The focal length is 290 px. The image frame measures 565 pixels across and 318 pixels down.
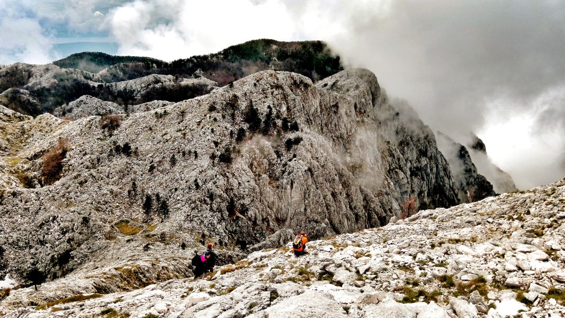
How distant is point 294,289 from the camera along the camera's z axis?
48.7ft

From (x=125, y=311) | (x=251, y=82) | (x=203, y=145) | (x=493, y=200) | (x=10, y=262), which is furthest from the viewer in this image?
(x=251, y=82)

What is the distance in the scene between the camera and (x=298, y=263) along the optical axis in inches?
850

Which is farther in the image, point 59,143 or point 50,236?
point 59,143

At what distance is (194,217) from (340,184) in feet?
115

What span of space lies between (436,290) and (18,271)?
160 feet

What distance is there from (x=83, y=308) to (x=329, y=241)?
805 inches

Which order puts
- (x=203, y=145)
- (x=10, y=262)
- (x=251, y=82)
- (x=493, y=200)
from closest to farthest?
(x=493, y=200)
(x=10, y=262)
(x=203, y=145)
(x=251, y=82)

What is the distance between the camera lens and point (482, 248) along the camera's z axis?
56.9ft

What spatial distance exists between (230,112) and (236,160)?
14.6 m

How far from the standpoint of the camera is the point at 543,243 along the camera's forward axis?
52.4ft

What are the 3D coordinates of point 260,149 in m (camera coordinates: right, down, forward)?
(-4.62, -2.08, 62.19)

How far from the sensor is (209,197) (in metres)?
49.8

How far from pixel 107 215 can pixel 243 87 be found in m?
41.1

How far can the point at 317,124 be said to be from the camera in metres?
77.1

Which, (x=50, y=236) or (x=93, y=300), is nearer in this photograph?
(x=93, y=300)

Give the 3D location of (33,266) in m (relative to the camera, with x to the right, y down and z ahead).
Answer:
(-32.88, 14.14, 38.53)

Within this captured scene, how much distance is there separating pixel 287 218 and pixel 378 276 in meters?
41.3

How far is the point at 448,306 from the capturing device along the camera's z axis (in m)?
11.8

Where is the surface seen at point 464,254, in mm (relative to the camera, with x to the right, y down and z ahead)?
(10780, 5625, 17297)

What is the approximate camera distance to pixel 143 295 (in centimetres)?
1936

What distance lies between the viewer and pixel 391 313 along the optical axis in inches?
460

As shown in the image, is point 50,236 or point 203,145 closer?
point 50,236
